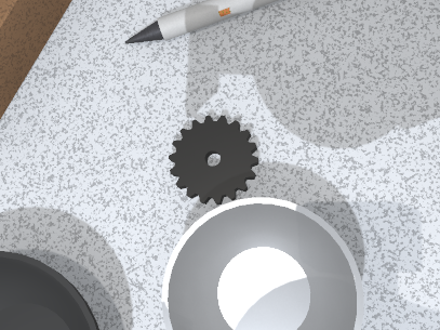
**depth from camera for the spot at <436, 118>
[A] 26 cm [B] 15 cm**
A

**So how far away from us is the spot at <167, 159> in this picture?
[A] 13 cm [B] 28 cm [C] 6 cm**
B

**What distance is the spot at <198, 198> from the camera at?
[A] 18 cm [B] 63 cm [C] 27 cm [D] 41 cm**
C

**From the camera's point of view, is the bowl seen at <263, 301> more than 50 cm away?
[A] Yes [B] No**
B

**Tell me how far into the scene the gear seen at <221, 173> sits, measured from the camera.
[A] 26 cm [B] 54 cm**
A

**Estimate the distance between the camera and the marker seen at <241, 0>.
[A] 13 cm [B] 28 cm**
B

